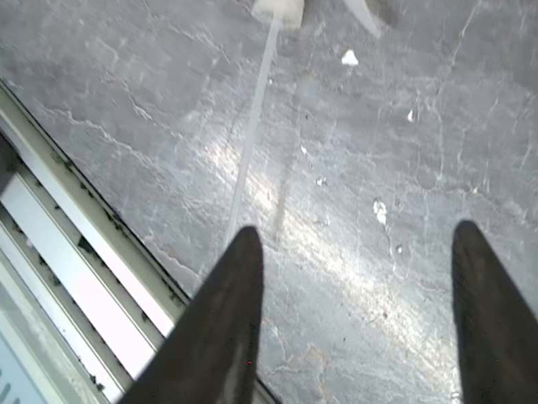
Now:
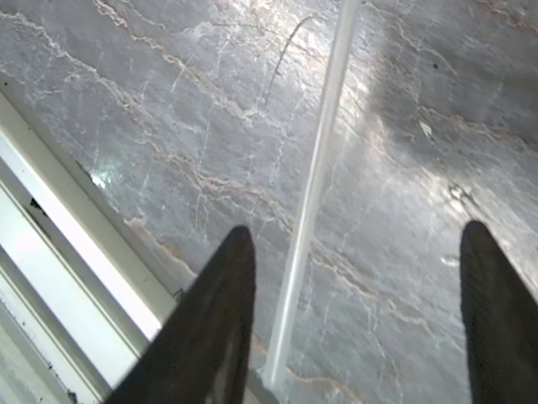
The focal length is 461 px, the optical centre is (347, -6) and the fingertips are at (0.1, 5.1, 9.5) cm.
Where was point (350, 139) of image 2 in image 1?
[268, 162]
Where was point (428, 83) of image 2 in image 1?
[304, 126]
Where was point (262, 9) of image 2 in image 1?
[224, 99]
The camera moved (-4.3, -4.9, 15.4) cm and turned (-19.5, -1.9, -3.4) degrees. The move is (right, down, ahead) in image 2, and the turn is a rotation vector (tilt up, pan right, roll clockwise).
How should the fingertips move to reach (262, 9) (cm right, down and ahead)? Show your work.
In image 1: (224, 99)
Lens distortion: small, but non-square pixels can throw off triangulation
Estimated depth ≈ 15.1 cm
Right of the camera = (x - centre x) · depth / focal length = (262 - 347) · 15.1 / 461 = -2.8 cm
Down from the camera = (y - centre y) · depth / focal length = (9 - (-6)) · 15.1 / 461 = 0.5 cm
Offset = (right, down, depth) - fingertips = (-2.8, 0.5, 15.1) - (0.1, 5.1, 9.5) = (-2.9, -4.6, 5.6) cm
Between the fingers? no
